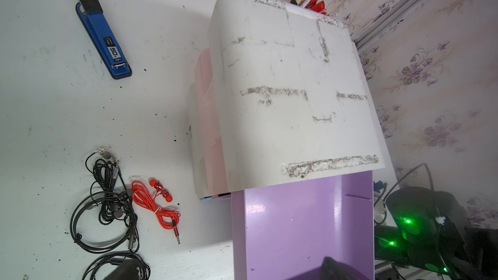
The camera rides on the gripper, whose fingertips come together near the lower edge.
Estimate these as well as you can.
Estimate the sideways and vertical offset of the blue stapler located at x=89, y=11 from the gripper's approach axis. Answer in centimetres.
To center the blue stapler located at x=89, y=11 on the tool axis, the gripper moves 23.2 centimetres to the left and 15.8 centimetres up.
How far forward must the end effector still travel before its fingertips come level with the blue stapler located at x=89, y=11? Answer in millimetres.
Ignoring sideways offset, the blue stapler located at x=89, y=11 is ahead of the fingertips along the gripper's pointing direction by 321 millimetres.
